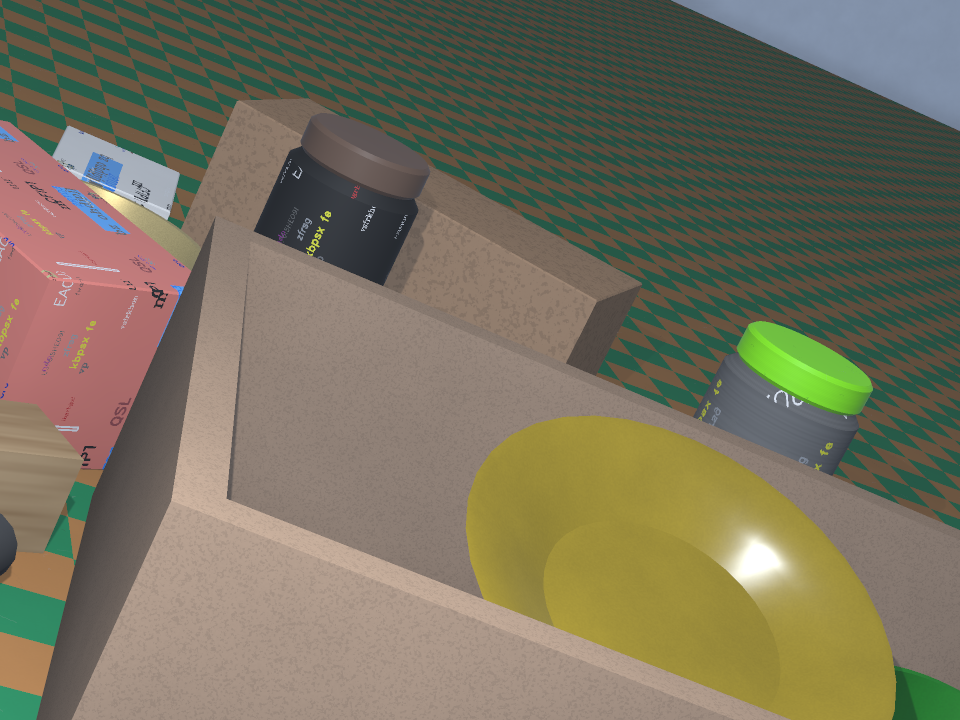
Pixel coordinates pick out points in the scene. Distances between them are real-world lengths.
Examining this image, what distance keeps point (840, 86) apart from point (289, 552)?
367.1 cm

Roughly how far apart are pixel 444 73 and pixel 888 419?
706 millimetres

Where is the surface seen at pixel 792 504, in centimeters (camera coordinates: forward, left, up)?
(68.0, -10.5, -4.8)

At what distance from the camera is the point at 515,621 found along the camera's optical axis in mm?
520

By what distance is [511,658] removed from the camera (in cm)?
51.4

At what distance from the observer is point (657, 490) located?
0.670 metres

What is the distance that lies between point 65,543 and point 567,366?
0.641 feet

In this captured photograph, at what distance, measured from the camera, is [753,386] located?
87.9cm

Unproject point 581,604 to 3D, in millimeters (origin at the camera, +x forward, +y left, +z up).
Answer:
(623, -31, -75)

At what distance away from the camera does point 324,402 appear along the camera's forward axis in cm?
74.9

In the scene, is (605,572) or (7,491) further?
(7,491)

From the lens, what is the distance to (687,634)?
2.079 feet

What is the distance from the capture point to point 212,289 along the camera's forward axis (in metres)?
0.657

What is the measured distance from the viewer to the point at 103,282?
29.29 inches

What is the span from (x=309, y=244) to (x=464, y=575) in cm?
17.7

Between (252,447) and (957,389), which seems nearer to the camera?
(252,447)

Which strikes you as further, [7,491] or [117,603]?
[7,491]
